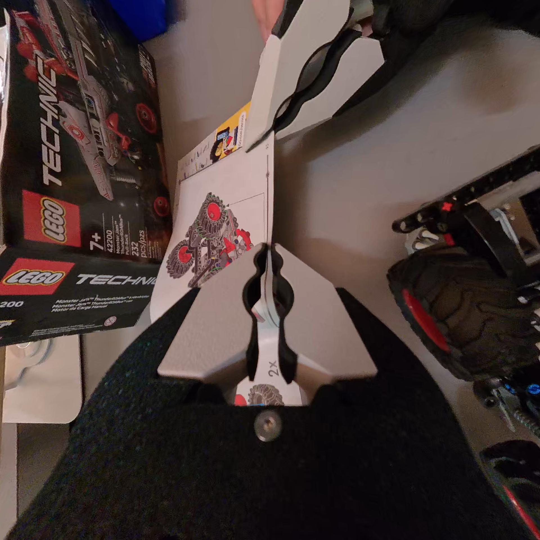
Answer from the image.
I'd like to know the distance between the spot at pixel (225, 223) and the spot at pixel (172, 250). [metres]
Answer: 0.072 m
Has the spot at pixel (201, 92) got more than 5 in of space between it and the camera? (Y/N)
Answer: Y
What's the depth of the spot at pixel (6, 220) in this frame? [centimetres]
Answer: 12.2 cm
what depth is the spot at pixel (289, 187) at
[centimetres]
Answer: 22.6 cm
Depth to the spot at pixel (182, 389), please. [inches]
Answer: 2.4 in
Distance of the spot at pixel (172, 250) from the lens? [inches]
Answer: 8.6 in
